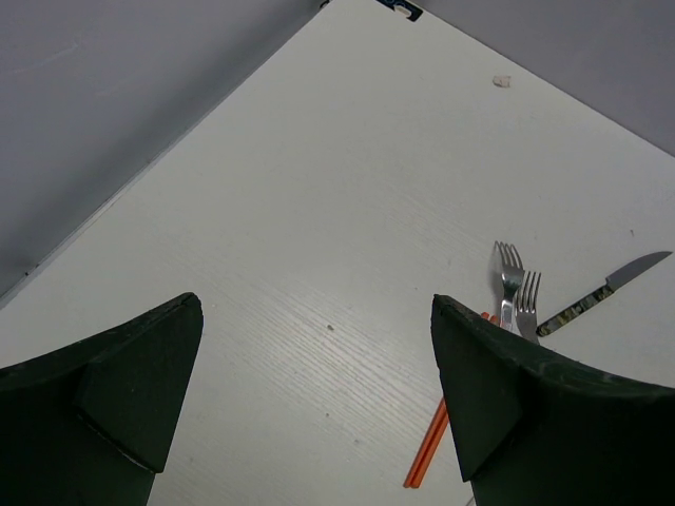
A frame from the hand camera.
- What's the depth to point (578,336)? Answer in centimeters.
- About 44.2cm
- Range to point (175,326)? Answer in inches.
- About 4.9in
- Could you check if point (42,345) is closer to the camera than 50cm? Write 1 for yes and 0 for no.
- 1
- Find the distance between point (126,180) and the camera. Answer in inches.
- About 17.7in
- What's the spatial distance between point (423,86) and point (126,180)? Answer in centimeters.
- About 38.8cm
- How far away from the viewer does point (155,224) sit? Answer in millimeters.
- About 416mm
